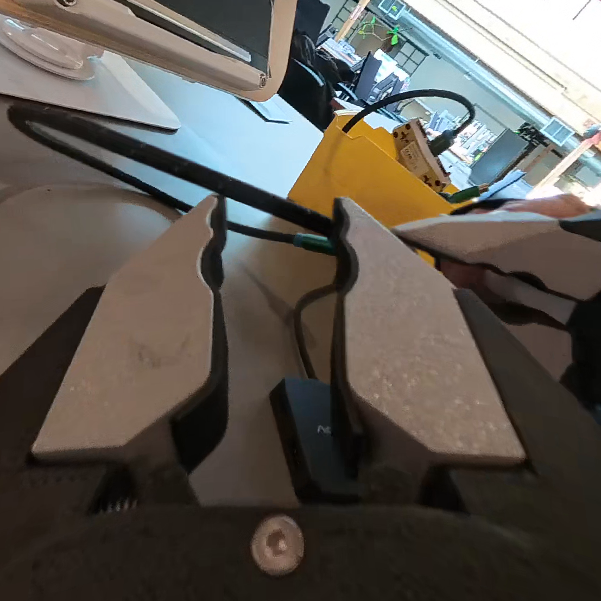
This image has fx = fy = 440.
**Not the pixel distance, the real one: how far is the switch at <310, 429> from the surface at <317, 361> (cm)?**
7.0 centimetres

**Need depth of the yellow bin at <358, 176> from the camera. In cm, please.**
42.5 centimetres

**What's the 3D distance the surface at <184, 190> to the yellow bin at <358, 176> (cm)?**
18.1 centimetres

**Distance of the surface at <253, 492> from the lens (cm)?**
19.1 centimetres

